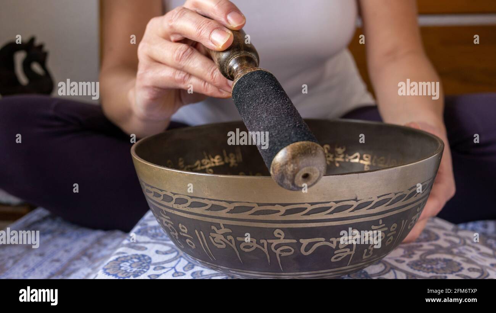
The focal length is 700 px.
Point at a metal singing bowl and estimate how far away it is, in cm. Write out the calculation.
Location: (282, 219)
Opposite edges: (146, 199), (429, 191)
Size in pixels = √((429 - 146)² + (199 - 191)²) = 283 px
Physical size ≈ 20.5 cm
Distance = focal length · physical size / size in pixels = 700 · 20.5 / 283 = 50.7 cm
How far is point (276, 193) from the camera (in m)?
0.483
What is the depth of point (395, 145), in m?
0.677
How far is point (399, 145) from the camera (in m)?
0.671
